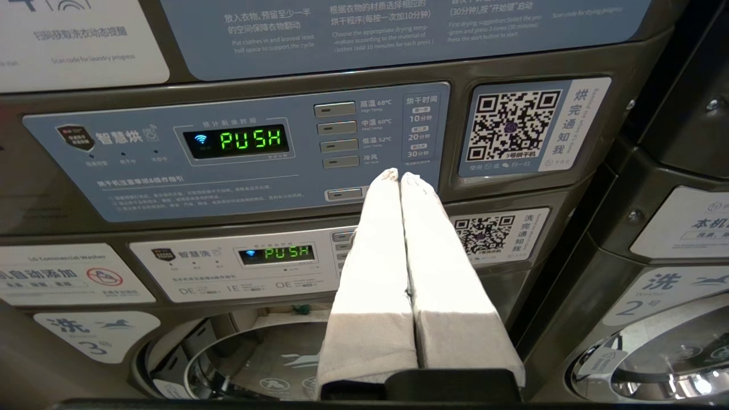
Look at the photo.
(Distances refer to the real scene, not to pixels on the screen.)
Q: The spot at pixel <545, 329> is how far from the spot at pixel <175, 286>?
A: roughly 55.8 centimetres
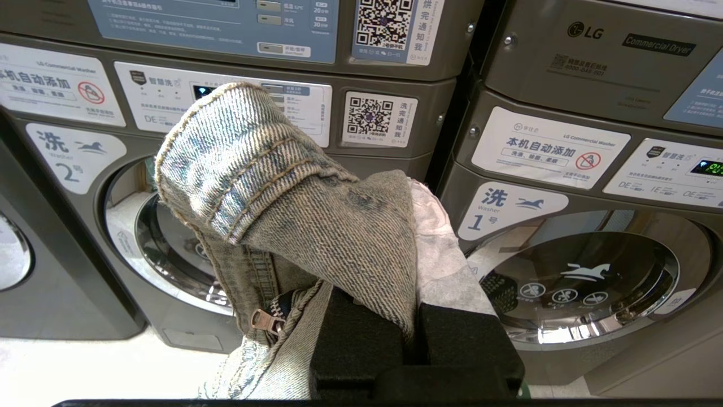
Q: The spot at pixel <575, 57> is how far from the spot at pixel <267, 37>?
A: roughly 36.7 centimetres
